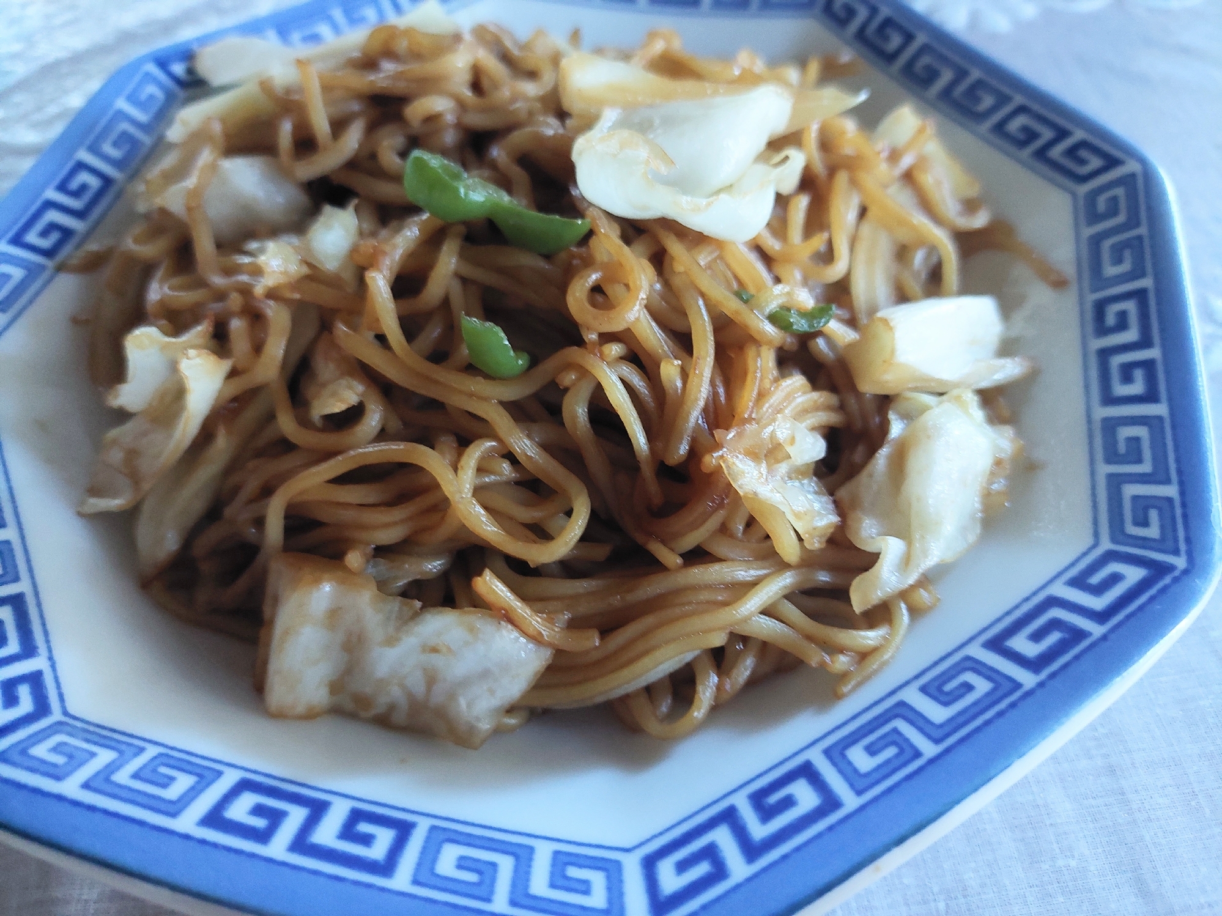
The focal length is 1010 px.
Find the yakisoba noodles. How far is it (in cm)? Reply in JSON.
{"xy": [624, 413], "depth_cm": 18.0}
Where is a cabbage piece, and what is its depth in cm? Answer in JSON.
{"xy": [652, 88], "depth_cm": 20.8}
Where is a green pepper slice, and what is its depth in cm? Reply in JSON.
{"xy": [482, 203], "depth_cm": 18.7}
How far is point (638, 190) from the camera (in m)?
0.185
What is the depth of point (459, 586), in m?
0.189
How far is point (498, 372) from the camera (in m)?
0.182
